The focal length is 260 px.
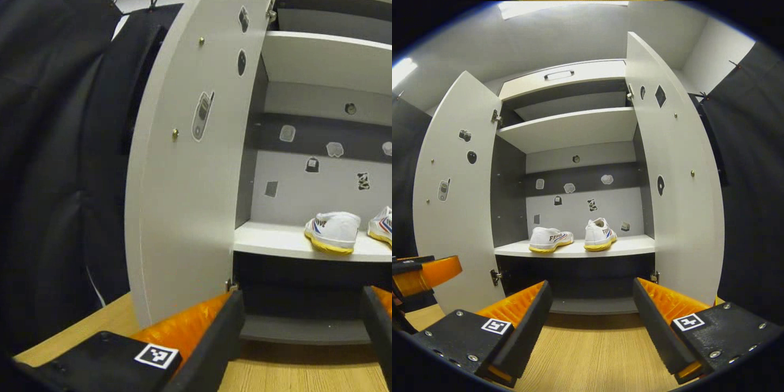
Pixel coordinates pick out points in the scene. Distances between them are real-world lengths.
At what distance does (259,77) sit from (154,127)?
439 mm

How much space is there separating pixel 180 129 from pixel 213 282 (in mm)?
243

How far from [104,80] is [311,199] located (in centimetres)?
101.2

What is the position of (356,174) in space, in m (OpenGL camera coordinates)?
(0.421, 0.063, -0.568)

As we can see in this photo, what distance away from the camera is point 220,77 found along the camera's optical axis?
27.1 cm

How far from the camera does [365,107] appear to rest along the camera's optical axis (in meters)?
0.53

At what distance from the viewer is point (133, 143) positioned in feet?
0.60

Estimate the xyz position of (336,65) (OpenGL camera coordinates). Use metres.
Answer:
(0.297, 0.351, -0.448)

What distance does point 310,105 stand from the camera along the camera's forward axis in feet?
1.95

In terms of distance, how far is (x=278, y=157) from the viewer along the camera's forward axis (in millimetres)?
643

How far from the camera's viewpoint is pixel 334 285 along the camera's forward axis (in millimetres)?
642

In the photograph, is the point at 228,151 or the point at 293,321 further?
the point at 293,321

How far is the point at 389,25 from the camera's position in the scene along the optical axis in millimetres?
351

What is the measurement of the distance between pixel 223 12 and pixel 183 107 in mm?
147

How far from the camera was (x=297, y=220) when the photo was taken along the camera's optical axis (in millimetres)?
645

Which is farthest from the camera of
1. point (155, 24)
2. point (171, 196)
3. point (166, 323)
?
point (155, 24)

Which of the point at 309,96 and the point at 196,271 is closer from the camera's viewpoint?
the point at 196,271

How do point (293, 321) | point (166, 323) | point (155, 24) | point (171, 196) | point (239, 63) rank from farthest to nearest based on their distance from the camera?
point (155, 24), point (293, 321), point (239, 63), point (171, 196), point (166, 323)

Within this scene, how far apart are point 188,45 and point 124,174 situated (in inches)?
35.46

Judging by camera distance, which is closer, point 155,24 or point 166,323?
point 166,323

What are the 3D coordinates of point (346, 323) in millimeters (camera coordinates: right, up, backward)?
(304, -347, -442)

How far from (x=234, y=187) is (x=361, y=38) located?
0.59 meters

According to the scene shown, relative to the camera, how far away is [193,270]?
0.914 ft
